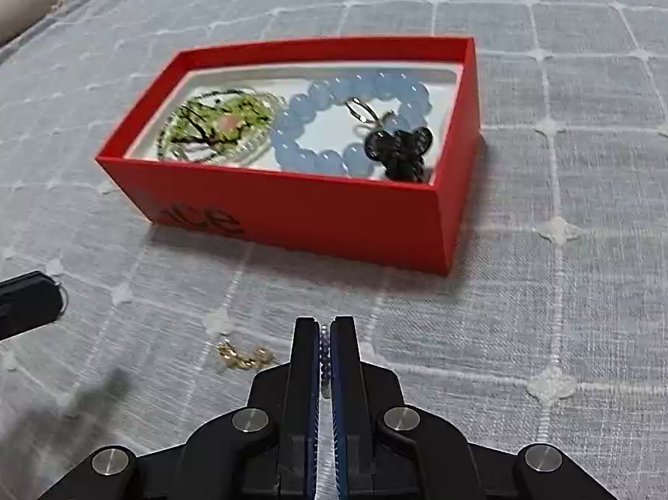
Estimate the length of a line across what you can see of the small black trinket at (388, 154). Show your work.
True span ~ 2.1 cm
Edges: (367, 154), (423, 154)
Span in pixels = 423 - 367 = 56 px
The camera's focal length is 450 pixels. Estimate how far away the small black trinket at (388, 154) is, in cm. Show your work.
Distance from the camera = focal length * true span / span in pixels = 450 * 2.1 / 56 = 16.9 cm
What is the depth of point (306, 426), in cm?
7.8
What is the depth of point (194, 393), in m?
0.184
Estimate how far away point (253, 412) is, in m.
0.079
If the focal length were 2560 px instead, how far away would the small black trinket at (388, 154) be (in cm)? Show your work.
Distance from the camera = focal length * true span / span in pixels = 2560 * 2.1 / 56 = 96.0 cm
